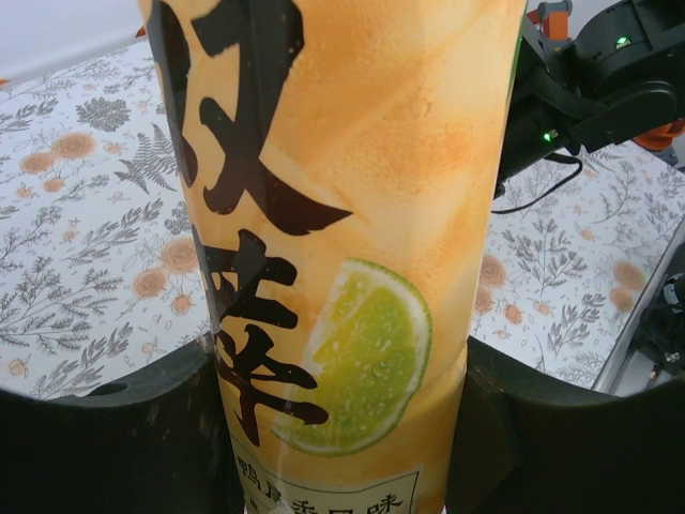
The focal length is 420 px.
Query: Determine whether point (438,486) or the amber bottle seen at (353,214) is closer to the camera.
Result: That's the amber bottle seen at (353,214).
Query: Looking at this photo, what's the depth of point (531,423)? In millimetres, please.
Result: Roughly 61 millimetres from the viewpoint.
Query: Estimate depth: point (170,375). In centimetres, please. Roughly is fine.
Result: I'd say 8 centimetres.
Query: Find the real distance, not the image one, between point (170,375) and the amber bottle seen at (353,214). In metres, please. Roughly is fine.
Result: They're about 0.05 metres apart.
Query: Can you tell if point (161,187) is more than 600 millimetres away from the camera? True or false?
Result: false
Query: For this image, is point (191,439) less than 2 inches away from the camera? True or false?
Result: false
